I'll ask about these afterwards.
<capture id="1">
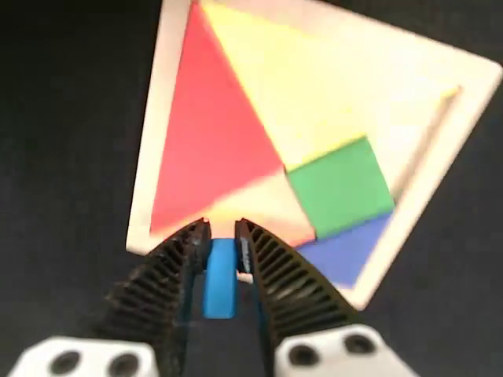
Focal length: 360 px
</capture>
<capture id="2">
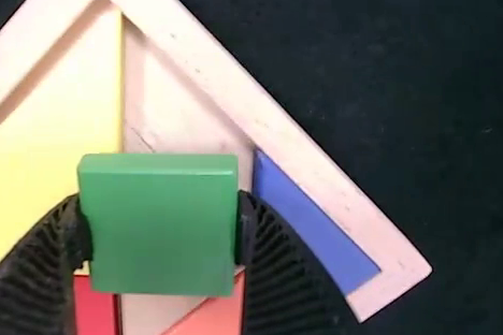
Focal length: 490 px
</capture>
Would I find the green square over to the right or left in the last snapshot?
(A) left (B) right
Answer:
(A) left
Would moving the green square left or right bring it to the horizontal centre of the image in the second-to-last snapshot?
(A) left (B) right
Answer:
(A) left
